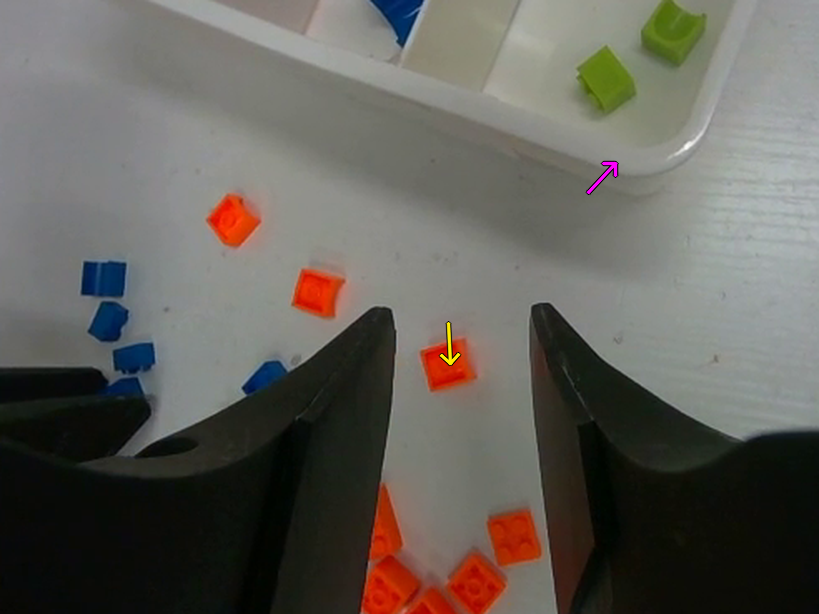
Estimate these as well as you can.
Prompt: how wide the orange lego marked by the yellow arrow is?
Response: The physical width of the orange lego marked by the yellow arrow comes out to 1.9 cm.

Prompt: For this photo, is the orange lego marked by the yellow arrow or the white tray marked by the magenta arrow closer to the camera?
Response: In the depth comparison of the orange lego marked by the yellow arrow and the white tray marked by the magenta arrow, the closer one is the white tray.

